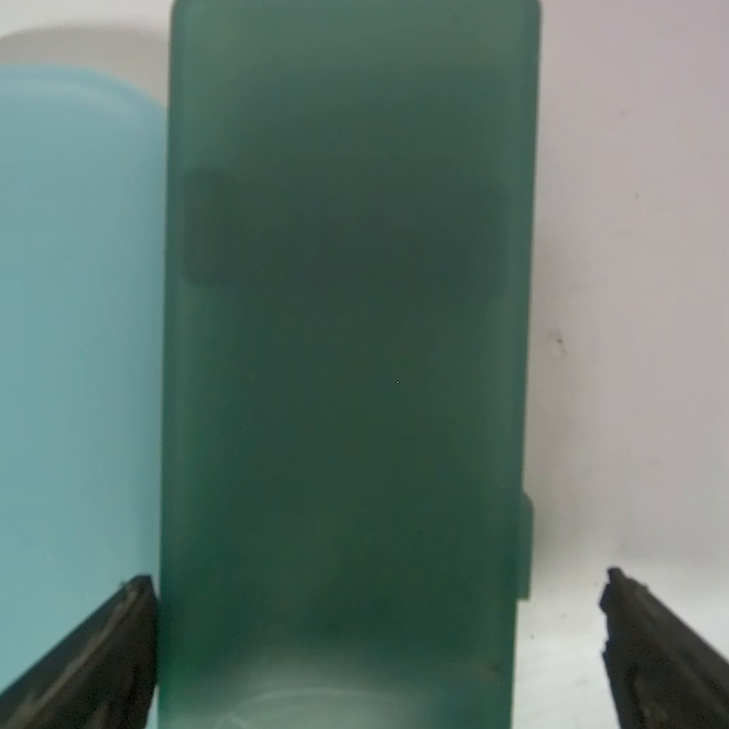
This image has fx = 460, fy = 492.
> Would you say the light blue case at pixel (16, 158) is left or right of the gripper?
left
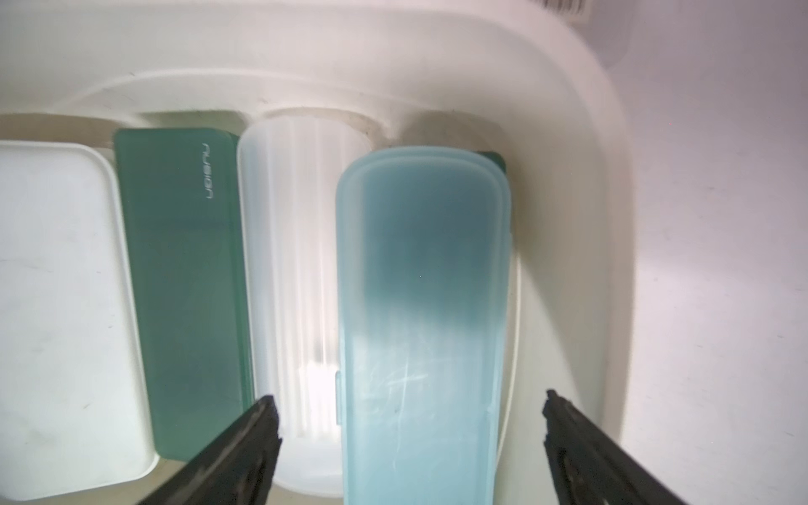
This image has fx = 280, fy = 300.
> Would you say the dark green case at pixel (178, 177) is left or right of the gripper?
left
